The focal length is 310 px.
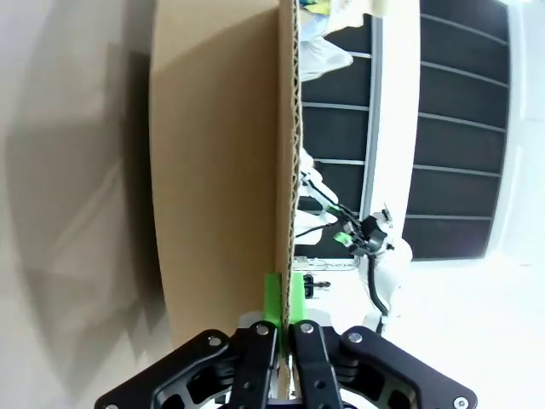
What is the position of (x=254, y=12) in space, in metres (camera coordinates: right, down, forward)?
(-0.013, -0.143, 0.193)

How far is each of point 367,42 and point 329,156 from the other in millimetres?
2013

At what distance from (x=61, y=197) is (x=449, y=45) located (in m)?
5.792

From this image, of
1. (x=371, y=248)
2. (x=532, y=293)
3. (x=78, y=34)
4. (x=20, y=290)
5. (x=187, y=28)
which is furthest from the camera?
(x=532, y=293)

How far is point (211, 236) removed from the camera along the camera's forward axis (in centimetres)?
24.5

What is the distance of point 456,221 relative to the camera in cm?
518.8

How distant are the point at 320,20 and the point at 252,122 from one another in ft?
5.317

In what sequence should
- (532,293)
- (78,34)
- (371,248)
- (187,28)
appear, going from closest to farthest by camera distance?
(78,34)
(187,28)
(371,248)
(532,293)

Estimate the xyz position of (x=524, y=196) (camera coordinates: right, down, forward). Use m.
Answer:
(4.672, -0.237, 4.371)

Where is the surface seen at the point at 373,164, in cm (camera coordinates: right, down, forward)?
(165.6, -72.5, 484.8)

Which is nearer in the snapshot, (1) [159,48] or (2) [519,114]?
(1) [159,48]

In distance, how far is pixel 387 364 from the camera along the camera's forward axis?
0.106 meters

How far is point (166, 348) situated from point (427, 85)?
531.2 centimetres

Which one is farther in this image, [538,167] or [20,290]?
[538,167]

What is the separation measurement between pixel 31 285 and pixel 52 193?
56 mm

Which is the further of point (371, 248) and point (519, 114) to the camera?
point (519, 114)

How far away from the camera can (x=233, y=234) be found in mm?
242

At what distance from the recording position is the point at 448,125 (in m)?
4.574

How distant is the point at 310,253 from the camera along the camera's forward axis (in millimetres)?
5555

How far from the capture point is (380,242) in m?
0.782

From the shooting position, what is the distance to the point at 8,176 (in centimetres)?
11.4

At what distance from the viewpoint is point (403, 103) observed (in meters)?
4.432

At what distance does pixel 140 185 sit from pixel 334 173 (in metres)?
4.949
